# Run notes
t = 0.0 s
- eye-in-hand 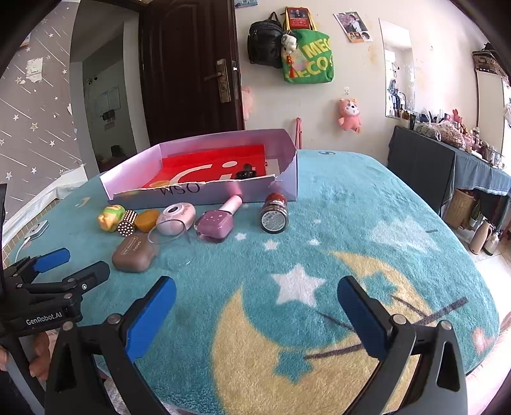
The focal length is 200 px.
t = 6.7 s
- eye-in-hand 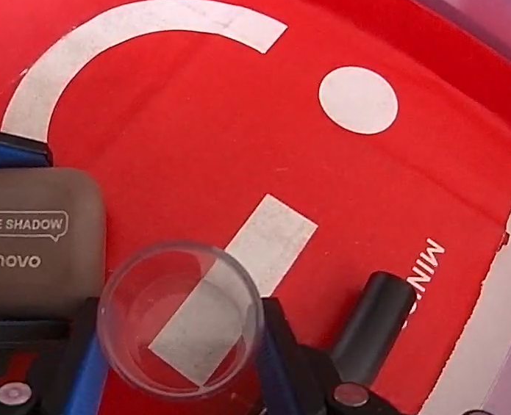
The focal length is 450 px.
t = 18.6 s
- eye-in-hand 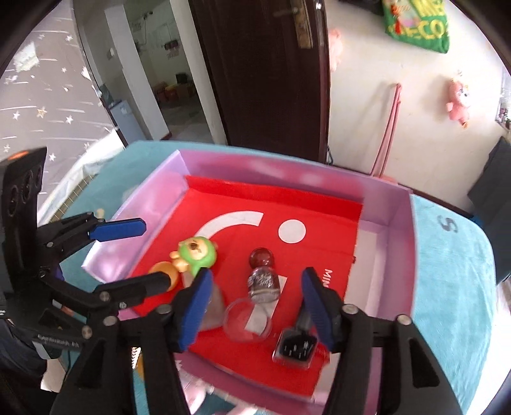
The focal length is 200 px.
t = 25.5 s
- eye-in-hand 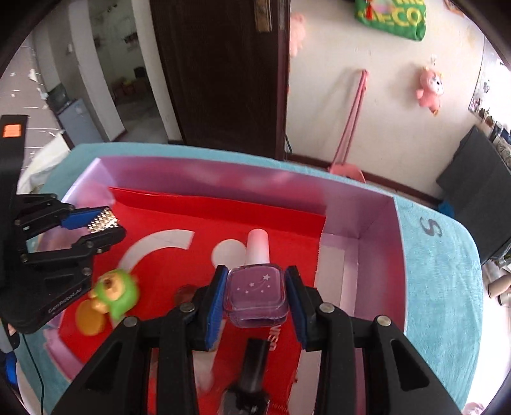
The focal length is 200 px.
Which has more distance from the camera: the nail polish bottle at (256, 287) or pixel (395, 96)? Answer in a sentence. The more distant is pixel (395, 96).
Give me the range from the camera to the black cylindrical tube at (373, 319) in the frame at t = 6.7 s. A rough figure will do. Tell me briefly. 0.12 meters or so.
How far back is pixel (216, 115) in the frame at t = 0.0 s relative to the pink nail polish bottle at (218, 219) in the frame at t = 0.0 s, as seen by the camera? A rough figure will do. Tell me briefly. Just about 0.77 meters.
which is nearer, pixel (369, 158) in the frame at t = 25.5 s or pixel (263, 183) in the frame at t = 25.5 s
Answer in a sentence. I'd say pixel (263, 183) in the frame at t = 25.5 s.
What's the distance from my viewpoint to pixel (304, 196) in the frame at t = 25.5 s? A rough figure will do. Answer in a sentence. It's roughly 0.15 meters from the lens.
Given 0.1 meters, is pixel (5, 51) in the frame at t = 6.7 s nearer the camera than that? no
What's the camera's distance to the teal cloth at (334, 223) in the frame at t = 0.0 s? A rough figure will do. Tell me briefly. 0.21 meters from the camera.
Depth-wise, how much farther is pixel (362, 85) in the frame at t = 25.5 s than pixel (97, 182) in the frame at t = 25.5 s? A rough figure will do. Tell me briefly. Roughly 0.48 meters farther from the camera.
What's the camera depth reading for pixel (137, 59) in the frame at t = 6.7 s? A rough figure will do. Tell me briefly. 0.17 meters or so.
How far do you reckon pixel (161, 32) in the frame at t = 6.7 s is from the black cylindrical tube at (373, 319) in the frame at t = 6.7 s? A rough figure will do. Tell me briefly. Looks like 0.14 meters.
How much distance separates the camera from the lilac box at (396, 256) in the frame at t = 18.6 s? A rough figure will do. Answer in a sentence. It's roughly 0.16 meters from the lens.
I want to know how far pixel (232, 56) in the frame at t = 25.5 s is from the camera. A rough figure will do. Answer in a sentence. The camera is 0.58 meters from pixel (232, 56) in the frame at t = 25.5 s.
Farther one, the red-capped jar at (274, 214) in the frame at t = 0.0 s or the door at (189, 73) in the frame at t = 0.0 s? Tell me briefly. The door, I'd say.
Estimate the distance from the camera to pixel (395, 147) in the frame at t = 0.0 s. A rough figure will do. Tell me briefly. About 1.11 meters from the camera.
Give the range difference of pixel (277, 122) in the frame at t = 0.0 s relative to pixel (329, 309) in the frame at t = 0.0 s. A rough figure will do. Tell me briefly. About 1.10 meters further away.
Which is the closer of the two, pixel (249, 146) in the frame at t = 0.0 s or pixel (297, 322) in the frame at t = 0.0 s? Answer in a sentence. The closer one is pixel (297, 322) in the frame at t = 0.0 s.
